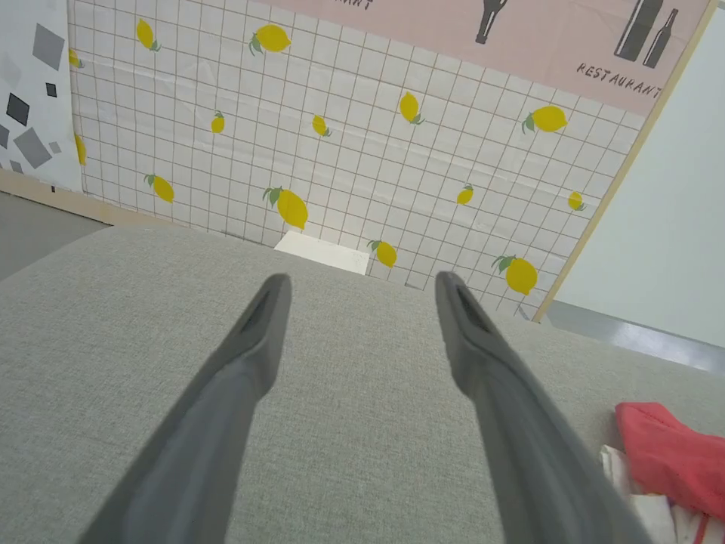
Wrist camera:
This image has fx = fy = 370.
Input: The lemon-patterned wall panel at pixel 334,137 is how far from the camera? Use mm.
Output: Roughly 803mm.
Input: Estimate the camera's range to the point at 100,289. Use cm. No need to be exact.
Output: Depth: 29cm.
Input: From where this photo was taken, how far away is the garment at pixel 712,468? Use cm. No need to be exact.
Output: 22cm, roughly.
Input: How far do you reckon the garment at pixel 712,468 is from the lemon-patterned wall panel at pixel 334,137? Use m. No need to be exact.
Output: Straight line: 0.77m.
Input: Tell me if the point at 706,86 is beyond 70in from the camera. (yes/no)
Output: No
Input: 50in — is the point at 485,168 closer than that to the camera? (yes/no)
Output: Yes
